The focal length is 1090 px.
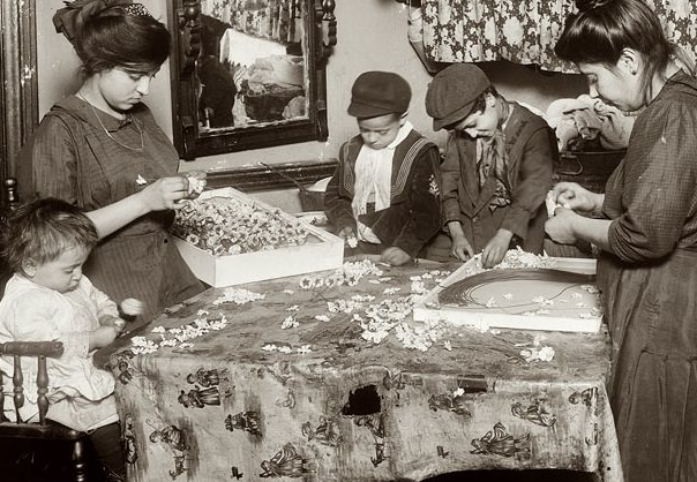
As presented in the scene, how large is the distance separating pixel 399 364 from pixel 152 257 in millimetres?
1268

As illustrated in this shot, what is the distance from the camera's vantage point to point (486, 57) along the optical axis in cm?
553

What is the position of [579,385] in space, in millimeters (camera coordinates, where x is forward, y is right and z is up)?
(2564, 549, -343)

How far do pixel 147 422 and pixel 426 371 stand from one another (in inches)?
30.2

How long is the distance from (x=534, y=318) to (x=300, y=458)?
2.43ft

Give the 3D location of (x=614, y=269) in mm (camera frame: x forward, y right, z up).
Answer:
(3056, 753, -80)

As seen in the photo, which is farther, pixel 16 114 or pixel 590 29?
pixel 16 114

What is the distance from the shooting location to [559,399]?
258cm

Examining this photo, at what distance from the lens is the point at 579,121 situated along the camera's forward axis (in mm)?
5174

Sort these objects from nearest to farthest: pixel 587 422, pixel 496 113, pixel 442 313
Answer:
pixel 587 422
pixel 442 313
pixel 496 113

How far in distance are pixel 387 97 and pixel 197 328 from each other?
6.43 feet

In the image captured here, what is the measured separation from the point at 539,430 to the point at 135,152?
179 centimetres

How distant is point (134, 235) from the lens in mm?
3681

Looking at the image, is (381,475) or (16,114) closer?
(381,475)

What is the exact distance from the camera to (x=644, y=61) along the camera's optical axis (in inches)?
116

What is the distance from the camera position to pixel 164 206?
3504 mm

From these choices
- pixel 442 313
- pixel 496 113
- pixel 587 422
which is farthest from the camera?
pixel 496 113

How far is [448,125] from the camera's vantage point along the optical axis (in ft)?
15.0

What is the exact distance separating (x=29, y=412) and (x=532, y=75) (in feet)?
12.0

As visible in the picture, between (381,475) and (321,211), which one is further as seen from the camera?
(321,211)

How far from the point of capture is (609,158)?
4.93 metres

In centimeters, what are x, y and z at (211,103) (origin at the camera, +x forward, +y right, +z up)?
(519, -64, 65)

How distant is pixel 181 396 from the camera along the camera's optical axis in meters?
2.87
